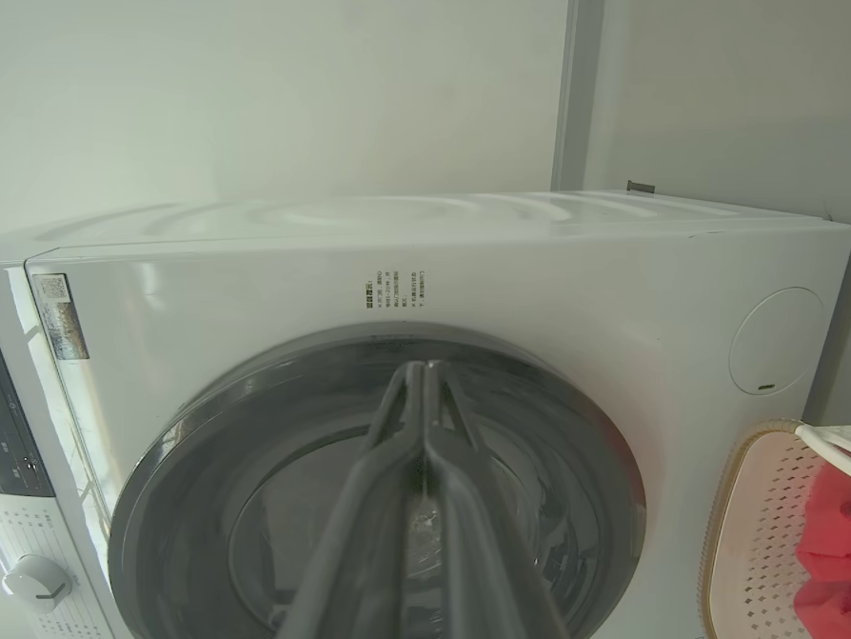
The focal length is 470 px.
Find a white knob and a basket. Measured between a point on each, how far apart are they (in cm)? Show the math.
White knob: pixel (35, 581), depth ≈ 46.1 cm
Basket: pixel (767, 467), depth ≈ 42.1 cm
Offset across the image ≈ 71.6 cm
Depth offset = 46.1 - 42.1 = 4.0 cm
Straight-line distance = √(offset across the image² + depth offset²) = √(71.6² + 4.0²) = 71.7 cm
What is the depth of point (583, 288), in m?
0.397
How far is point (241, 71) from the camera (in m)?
0.849
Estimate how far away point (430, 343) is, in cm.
36.3
